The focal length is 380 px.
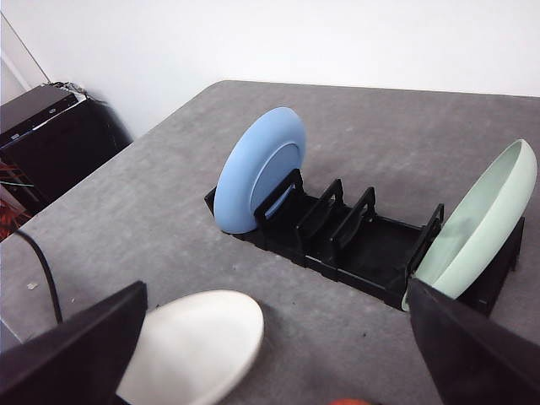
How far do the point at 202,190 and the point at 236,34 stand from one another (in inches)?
18.68

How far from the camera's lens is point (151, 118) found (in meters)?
1.579

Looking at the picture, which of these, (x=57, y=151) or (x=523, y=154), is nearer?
(x=523, y=154)

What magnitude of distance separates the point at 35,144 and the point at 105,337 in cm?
174.0

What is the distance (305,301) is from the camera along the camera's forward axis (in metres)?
0.493

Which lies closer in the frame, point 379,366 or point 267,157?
point 379,366

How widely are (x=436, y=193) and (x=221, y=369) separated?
1.260 ft

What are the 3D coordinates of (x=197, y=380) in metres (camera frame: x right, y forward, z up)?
(-0.095, 0.453, -0.212)

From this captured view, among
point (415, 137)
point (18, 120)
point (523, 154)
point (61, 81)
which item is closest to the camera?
point (523, 154)

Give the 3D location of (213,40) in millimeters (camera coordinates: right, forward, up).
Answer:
(-174, 1048, 442)

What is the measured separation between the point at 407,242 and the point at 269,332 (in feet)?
0.703

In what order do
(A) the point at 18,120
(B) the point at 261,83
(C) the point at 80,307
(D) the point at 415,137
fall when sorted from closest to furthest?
(C) the point at 80,307
(D) the point at 415,137
(B) the point at 261,83
(A) the point at 18,120

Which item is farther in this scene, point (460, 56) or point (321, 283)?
point (460, 56)

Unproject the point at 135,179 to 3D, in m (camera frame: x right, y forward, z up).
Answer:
(-0.316, 0.851, 0.049)

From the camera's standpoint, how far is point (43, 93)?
69.32 inches

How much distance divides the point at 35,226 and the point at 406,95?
825 millimetres

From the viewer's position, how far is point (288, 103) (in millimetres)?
912

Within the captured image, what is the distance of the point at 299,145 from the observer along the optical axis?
0.555 metres

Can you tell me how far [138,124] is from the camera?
168.4 cm

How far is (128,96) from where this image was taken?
1570 millimetres

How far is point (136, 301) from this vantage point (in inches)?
4.37

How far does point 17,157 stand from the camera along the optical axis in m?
1.504

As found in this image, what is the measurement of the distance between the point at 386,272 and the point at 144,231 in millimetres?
439
